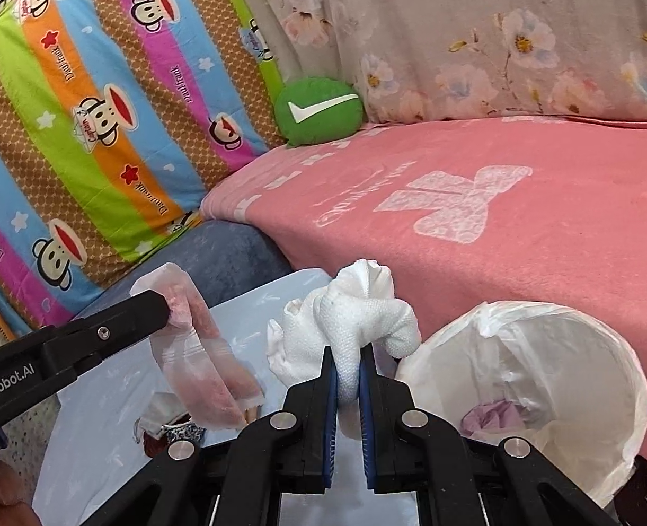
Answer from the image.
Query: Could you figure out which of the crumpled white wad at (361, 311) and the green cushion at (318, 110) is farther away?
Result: The green cushion, it's more distant.
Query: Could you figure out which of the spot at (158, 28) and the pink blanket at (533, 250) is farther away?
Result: The spot at (158, 28), it's more distant.
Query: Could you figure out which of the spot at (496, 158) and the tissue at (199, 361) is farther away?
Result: The spot at (496, 158), it's more distant.
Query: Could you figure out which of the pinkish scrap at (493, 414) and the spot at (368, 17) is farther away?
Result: The spot at (368, 17), it's more distant.
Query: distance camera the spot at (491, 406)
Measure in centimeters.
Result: 38.8 cm or so.
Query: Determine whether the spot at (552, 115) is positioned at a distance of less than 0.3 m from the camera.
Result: no
